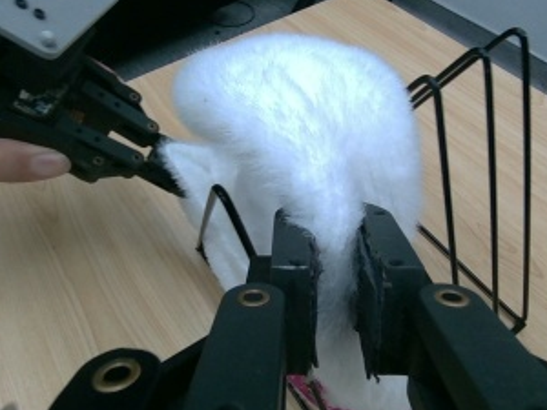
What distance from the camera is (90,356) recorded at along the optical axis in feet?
0.91

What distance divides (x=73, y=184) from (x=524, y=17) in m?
1.43

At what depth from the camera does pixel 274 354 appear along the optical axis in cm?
5.6

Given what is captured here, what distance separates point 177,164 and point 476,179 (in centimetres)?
25.9

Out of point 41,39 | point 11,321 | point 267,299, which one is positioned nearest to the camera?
point 267,299

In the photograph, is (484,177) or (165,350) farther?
(484,177)

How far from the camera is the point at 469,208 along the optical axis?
325mm

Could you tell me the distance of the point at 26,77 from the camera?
18.9 centimetres

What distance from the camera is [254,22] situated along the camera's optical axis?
164.5 cm

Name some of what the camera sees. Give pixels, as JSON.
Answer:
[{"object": "fur", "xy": [303, 110]}]

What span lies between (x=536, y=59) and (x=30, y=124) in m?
1.51

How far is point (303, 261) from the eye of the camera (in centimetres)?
8.1

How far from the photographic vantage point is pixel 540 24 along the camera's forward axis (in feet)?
3.91

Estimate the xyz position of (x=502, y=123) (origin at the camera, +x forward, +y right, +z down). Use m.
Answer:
(0.381, 0.228, -0.082)

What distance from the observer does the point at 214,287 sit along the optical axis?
0.30m

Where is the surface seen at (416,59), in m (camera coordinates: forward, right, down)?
(0.446, 0.165, -0.167)

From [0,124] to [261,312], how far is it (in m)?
0.19

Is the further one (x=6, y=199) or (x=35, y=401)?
(x=6, y=199)
